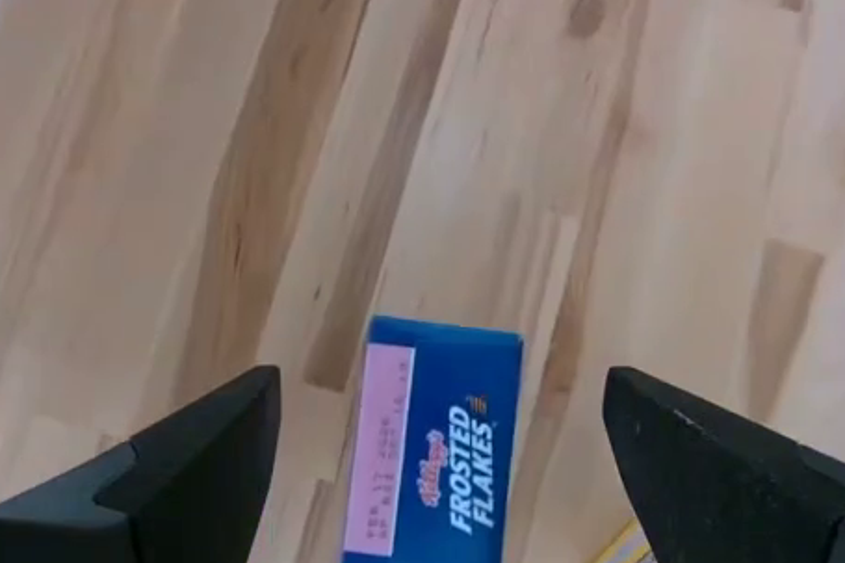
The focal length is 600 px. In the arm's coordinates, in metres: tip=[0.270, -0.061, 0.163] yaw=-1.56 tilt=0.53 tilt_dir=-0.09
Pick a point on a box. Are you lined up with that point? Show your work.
Box: pixel (435, 484)
Where the gripper would land: (423, 397)
Error right in the picture ≈ 0.003 m
Error up in the picture ≈ -0.022 m
Picture right, in the arm's axes = (cos(yaw), sin(yaw)) = (cos(-1.56), sin(-1.56)) = (0.011, -1.000)
Picture up, in the arm's axes = (-sin(yaw), cos(yaw)) = (1.000, 0.011)
Move = error right * picture right + error up * picture up = 0.003 * (0.011, -1.000) + (-0.022) * (1.000, 0.011) = (-0.022, -0.003) m
Target = tip + move = (0.270, -0.061) + (-0.022, -0.003) = (0.248, -0.064) m
Length of the move = sqrt((-0.022)^2 + (-0.003)^2) = 0.022 m
Lined up (within 0.02 m)? 0.022 >= 0.02, so no
